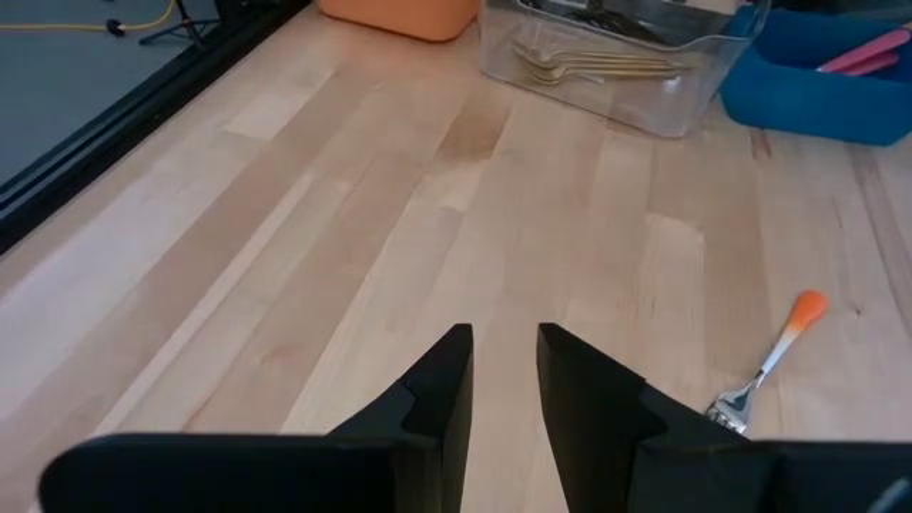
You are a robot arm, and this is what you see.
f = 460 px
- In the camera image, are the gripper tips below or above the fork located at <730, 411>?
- Above.
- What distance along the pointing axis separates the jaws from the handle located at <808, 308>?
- 0.202 m.
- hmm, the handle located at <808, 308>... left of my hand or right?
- Right.
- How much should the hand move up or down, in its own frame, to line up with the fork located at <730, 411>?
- Down: 0.126 m.
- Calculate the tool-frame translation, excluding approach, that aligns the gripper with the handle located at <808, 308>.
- Right: 0.241 m, down: 0.089 m.
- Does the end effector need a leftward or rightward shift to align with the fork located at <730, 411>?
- Right.
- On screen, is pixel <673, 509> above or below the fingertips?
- Below.
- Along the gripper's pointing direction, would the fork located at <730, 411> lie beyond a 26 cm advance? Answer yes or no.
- No.
